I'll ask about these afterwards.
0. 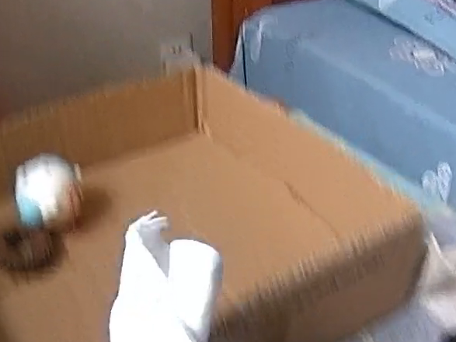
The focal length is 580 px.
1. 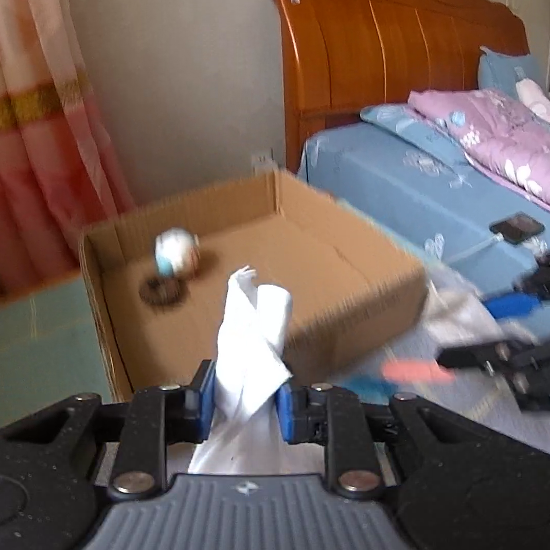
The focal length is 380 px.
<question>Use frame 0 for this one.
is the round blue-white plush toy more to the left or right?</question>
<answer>left</answer>
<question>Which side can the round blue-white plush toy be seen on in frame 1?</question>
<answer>left</answer>
